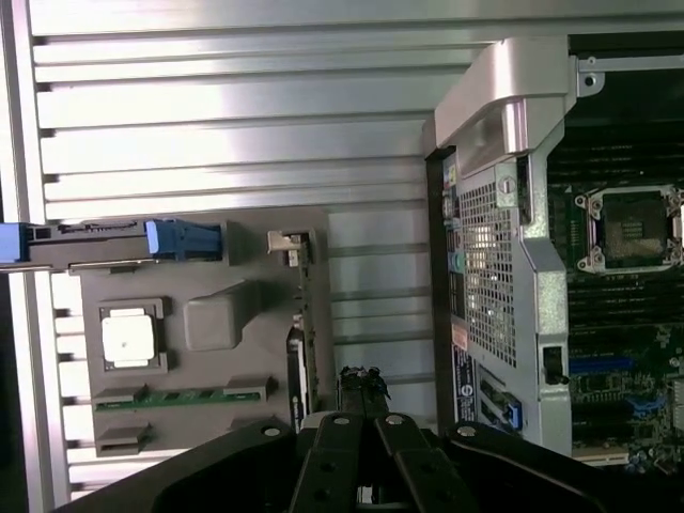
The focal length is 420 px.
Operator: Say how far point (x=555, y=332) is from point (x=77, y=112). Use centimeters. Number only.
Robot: 41.2
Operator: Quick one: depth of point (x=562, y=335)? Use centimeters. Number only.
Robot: 21.4
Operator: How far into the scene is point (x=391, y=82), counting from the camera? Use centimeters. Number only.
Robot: 37.2
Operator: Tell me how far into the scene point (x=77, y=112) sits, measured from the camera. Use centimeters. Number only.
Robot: 36.8
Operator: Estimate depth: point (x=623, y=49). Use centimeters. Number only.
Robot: 21.1
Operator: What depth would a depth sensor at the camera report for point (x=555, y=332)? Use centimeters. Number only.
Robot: 21.4
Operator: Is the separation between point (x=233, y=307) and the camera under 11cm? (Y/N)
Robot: N.
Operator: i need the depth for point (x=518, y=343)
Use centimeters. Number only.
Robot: 23.5
